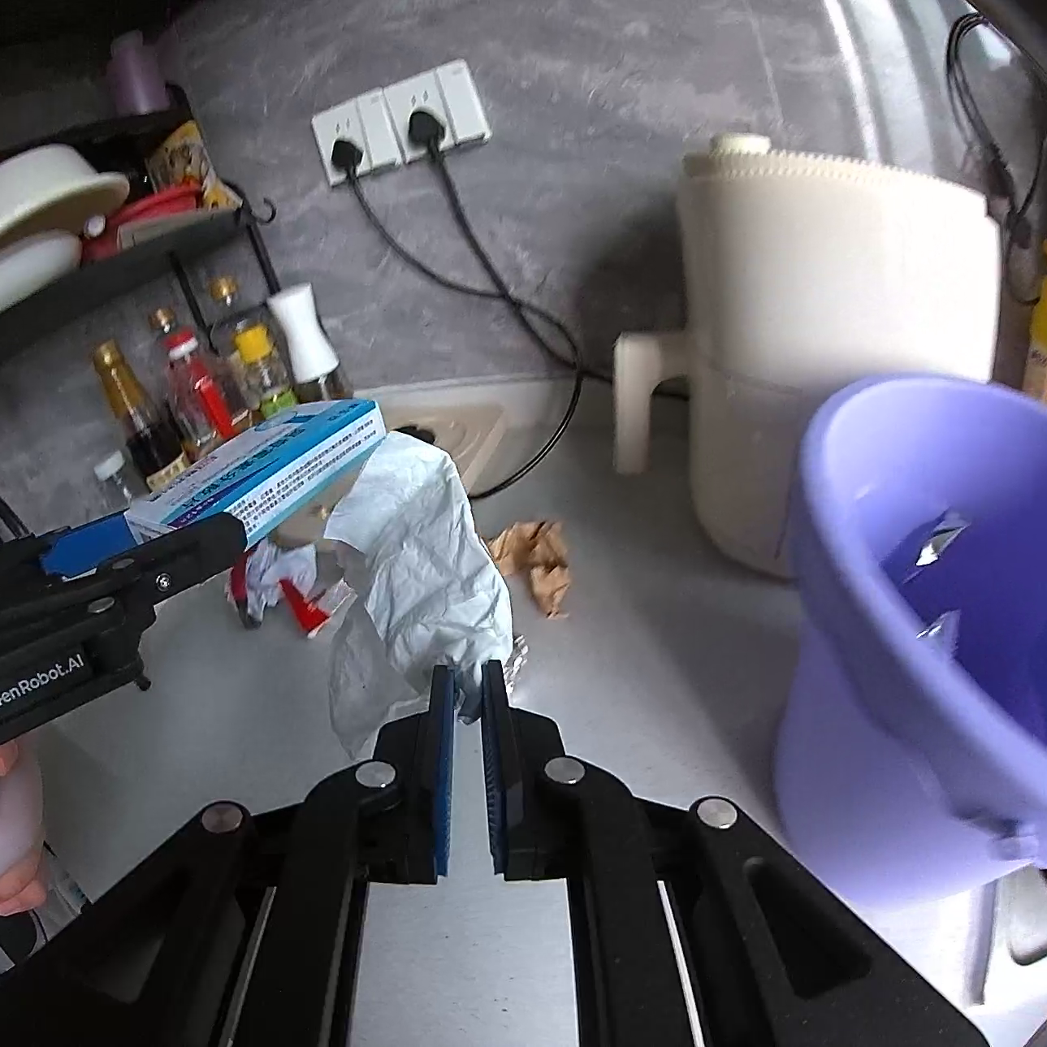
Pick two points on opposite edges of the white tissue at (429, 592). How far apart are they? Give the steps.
Real size ≈ 4.4 cm
Endpoints: (359, 595), (507, 590)
Size in the image = sqrt((507 - 359)^2 + (595 - 590)^2) = 148 px
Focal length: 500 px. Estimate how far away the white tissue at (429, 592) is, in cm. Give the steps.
Distance = focal length * real size / size in the image = 500 * 4.4 / 148 = 14.9 cm
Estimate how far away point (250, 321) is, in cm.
48.1
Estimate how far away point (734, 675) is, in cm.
24.4
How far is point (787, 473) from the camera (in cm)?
22.9
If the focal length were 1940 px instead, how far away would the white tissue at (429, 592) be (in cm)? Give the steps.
Distance = focal length * real size / size in the image = 1940 * 4.4 / 148 = 57.7 cm
